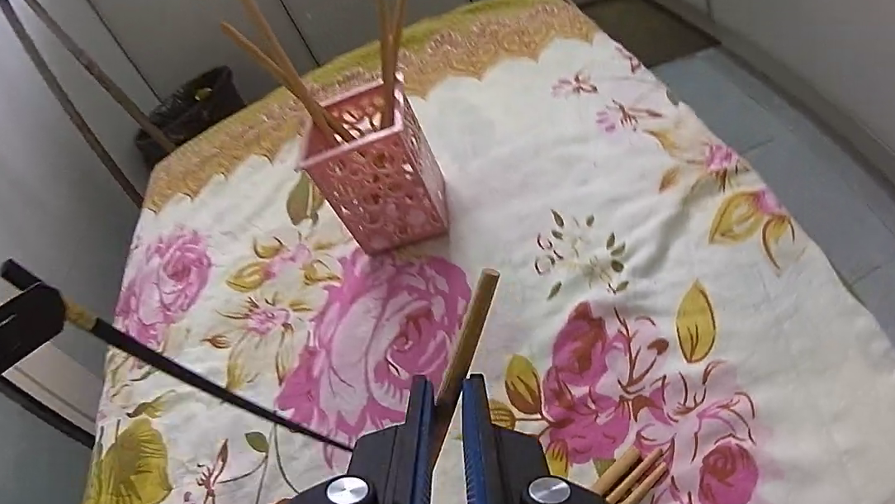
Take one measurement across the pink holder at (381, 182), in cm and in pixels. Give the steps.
True size ≈ 12.2 cm
Edge pixels: (337, 97), (405, 244)
Apparent size = √((405 - 337)² + (244 - 97)²) = 162 px
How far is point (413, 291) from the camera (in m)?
0.350
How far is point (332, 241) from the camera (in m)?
0.415
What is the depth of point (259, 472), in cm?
29.4
